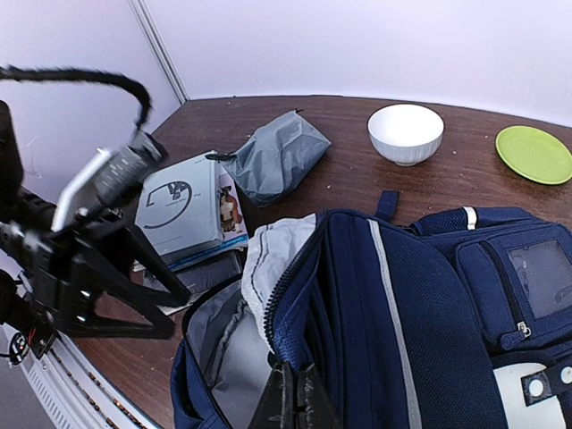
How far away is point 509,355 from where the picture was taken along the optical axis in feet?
0.644

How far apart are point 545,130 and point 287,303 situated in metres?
0.634

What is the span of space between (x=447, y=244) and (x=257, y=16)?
0.639m

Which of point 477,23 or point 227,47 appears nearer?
point 477,23

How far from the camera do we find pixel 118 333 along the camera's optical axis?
0.171 meters

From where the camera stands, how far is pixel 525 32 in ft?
1.222

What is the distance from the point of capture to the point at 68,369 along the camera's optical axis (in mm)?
351

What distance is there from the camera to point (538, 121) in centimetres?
45.5

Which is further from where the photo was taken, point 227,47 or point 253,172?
point 227,47

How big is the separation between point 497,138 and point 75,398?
795 mm

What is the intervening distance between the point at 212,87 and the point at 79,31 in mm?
433

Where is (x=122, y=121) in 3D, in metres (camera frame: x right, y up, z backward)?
(-0.487, 0.266, -0.762)

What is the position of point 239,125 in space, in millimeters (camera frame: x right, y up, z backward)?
(-120, 203, -683)

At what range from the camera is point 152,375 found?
0.327 m

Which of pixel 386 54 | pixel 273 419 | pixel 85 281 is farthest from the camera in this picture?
pixel 386 54

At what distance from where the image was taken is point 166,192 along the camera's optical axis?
0.493 m

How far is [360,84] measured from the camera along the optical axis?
0.639 m

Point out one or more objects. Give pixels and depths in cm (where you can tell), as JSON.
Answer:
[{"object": "table", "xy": [349, 183], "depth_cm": 46.7}, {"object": "white bowl", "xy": [406, 132], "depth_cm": 46.3}, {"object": "grey pouch", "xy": [277, 156], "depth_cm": 43.9}, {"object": "student bag", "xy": [402, 304]}]
